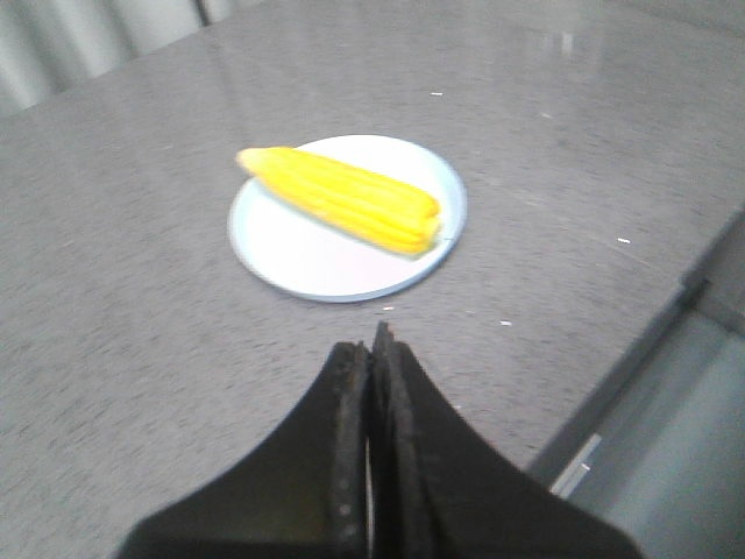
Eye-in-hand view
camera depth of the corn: 16 inches
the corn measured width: 2 inches
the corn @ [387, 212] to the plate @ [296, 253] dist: 3 inches
